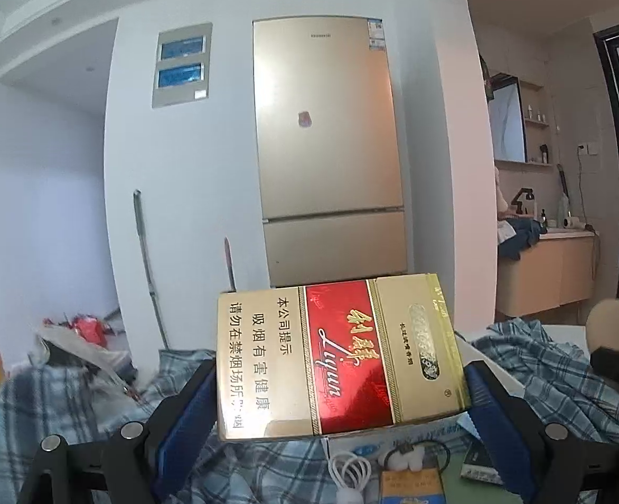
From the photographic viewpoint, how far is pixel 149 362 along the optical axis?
65.88 inches

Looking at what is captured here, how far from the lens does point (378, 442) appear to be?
27.1 cm

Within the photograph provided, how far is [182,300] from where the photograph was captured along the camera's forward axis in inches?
65.00

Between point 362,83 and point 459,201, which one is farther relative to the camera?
point 459,201

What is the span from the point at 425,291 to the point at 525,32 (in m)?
2.635

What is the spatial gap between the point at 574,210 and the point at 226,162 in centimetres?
219.1

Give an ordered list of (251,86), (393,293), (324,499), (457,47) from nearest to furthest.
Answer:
(393,293), (324,499), (457,47), (251,86)

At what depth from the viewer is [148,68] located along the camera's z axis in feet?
4.827

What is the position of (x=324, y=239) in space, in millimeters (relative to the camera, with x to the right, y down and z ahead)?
(53, -43, 1160)

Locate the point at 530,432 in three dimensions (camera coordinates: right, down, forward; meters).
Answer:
(0.056, 0.046, 0.059)

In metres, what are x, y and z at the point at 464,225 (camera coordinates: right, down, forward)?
(0.659, -0.121, 1.277)

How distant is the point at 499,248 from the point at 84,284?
11.635ft

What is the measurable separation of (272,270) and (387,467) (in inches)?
37.33

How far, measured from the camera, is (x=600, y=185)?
1.382 metres

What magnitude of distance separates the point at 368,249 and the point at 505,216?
0.765 m

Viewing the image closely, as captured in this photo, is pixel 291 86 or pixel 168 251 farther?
pixel 168 251

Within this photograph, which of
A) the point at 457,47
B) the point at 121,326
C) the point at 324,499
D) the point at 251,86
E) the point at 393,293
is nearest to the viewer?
the point at 393,293

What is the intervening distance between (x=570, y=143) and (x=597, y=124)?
0.910ft

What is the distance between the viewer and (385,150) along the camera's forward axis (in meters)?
1.141

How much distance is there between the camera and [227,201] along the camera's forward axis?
161.3cm

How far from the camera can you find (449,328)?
0.350 ft

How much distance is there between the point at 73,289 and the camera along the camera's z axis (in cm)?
258.4

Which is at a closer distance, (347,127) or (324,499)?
(324,499)
